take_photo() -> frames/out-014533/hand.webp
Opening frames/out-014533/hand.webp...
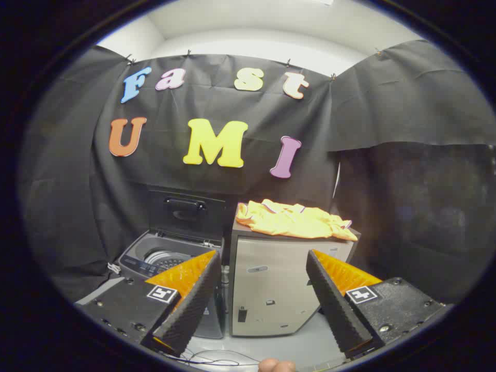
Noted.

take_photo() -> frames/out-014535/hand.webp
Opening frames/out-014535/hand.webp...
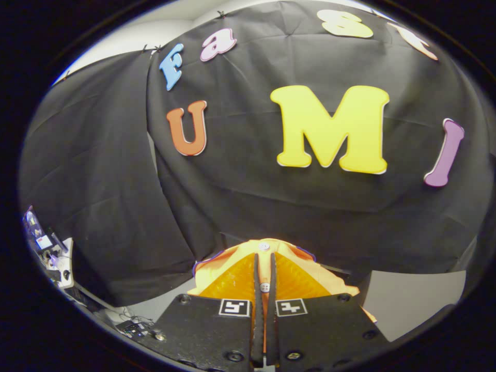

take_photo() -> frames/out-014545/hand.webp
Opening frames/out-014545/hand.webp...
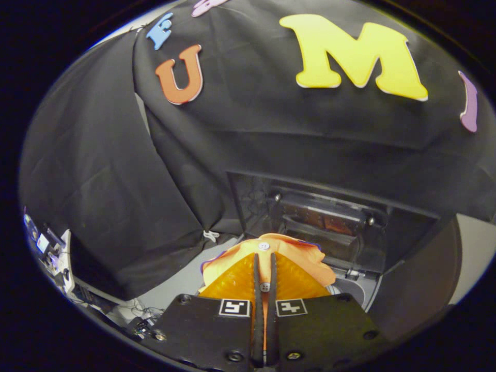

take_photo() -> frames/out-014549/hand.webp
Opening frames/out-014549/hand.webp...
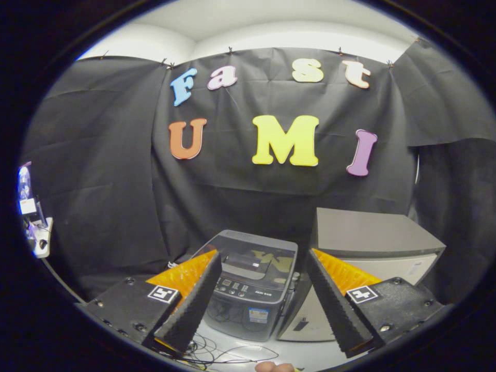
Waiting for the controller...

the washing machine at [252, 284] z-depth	0.445 metres.
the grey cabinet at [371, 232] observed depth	0.325 metres.
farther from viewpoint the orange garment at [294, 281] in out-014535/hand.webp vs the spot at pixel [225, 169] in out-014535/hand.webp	The spot at pixel [225, 169] in out-014535/hand.webp.
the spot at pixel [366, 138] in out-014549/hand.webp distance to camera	0.695 metres.
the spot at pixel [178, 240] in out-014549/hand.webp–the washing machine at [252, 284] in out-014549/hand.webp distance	0.969 metres.
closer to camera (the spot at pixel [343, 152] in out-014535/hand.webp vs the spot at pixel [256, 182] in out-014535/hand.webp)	The spot at pixel [343, 152] in out-014535/hand.webp.
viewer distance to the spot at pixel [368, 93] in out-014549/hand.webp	0.623 metres.
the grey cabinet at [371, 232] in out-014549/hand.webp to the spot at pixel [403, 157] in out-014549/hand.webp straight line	0.709 metres.
